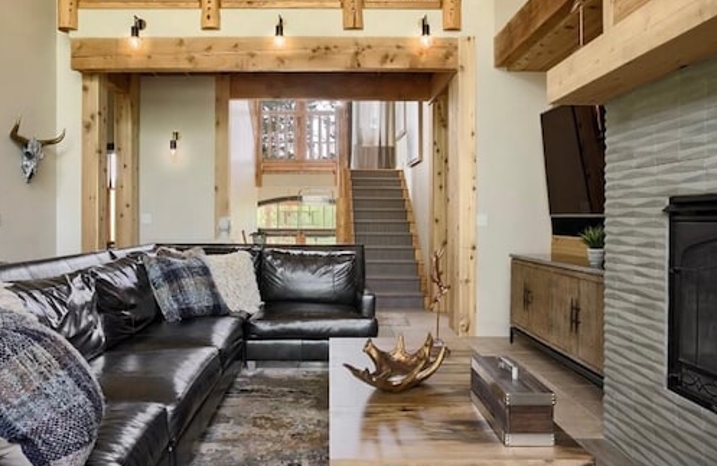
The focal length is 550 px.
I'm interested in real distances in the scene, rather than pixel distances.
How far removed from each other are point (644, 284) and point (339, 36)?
3540 mm

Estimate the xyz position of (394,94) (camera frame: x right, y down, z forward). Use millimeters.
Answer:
(436, -1690, 6724)

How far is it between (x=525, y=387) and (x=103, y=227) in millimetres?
4820

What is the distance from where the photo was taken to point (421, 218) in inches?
308

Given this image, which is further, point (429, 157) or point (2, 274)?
point (429, 157)

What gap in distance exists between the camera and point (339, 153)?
37.7ft

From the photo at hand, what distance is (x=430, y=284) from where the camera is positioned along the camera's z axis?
22.6 ft

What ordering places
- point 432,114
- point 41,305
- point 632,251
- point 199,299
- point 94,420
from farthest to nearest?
point 432,114 > point 199,299 > point 632,251 > point 41,305 > point 94,420

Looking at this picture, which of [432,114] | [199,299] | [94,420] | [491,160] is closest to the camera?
[94,420]

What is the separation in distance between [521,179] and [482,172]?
14.7 inches

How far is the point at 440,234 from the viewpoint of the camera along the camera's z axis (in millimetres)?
6510

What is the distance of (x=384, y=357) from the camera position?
2.12 metres

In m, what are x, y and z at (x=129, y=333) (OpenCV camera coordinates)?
(-1.21, 0.53, 2.86)

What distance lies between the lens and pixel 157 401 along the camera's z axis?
6.34ft

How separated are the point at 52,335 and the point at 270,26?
162 inches

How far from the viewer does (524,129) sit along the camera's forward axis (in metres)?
5.15

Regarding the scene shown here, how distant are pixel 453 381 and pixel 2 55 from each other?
4369 mm

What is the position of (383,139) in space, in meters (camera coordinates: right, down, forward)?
(0.50, -1.95, 11.47)

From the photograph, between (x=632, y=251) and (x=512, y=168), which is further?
(x=512, y=168)

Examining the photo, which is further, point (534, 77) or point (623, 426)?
point (534, 77)

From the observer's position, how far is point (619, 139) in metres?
2.66

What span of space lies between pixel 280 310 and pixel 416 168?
497 cm

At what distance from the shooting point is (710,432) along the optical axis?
2.04m
